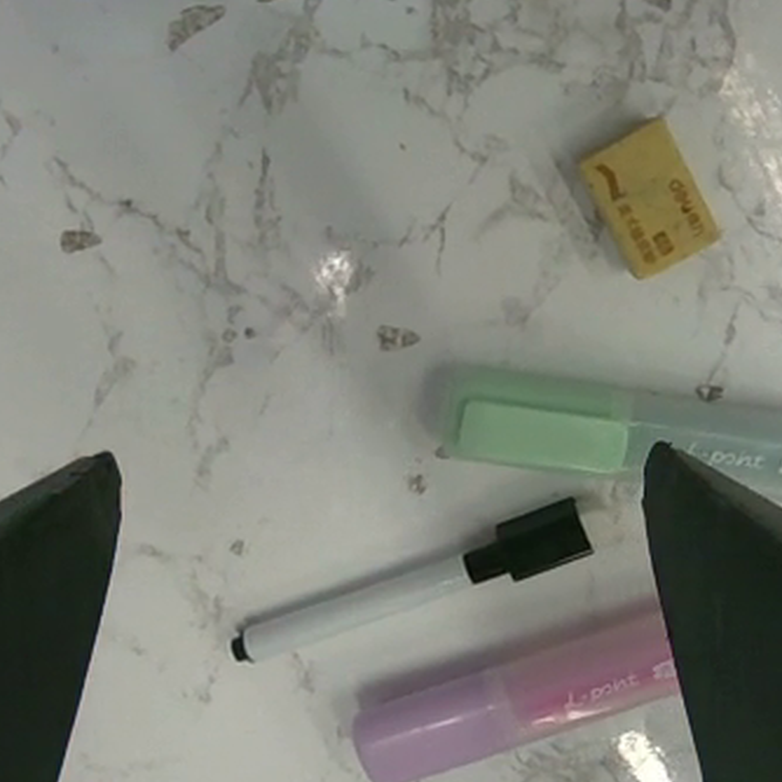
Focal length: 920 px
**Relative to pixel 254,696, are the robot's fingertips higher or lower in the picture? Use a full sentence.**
The robot's fingertips are higher in the picture.

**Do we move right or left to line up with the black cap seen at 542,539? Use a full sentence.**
To bring the tool in line with the black cap seen at 542,539, nudge it right.

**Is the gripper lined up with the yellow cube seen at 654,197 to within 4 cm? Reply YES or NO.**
NO.

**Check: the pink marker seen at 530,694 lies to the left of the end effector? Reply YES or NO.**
NO.

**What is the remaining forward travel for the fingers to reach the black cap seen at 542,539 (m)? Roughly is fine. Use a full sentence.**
The remaining forward travel before the fingers are even with the black cap seen at 542,539 is 0.04 m.

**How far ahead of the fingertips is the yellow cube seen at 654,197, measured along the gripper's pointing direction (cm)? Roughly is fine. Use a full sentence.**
Along the gripper's pointing direction, the yellow cube seen at 654,197 lies ahead of the fingertips by 8 cm.

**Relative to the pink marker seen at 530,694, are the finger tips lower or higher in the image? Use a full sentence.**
The finger tips are higher in the image.

